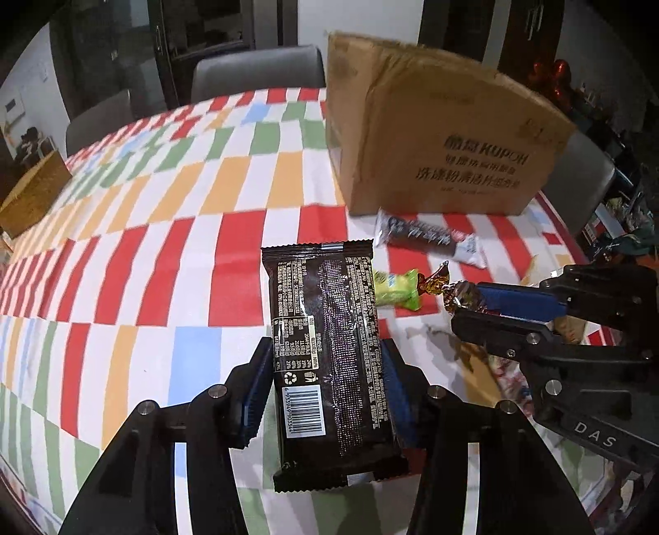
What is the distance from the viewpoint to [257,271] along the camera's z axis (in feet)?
0.629

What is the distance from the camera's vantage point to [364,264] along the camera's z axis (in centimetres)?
12.6

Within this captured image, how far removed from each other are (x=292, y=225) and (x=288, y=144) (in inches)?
6.17

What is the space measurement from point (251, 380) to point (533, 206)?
402mm

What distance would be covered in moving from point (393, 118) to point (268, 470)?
0.235 meters

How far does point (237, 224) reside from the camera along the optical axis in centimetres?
21.8

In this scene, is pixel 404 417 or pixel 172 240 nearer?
pixel 404 417

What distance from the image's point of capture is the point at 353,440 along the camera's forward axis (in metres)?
0.090

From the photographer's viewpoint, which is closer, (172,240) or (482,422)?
(482,422)

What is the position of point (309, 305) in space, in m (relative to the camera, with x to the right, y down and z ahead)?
(-0.008, 0.011, 0.116)

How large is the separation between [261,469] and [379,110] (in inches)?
9.20

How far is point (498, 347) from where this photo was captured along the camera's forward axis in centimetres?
9.3

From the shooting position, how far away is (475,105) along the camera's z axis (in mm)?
124

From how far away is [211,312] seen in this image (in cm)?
17.2

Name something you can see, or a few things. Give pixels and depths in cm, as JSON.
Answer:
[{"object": "dark brown snack bar", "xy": [330, 354], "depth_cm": 10.6}]

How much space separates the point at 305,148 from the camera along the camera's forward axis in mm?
293

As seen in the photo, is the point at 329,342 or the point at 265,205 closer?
the point at 329,342

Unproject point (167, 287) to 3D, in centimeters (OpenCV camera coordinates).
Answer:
(-13.3, 0.6, 18.1)
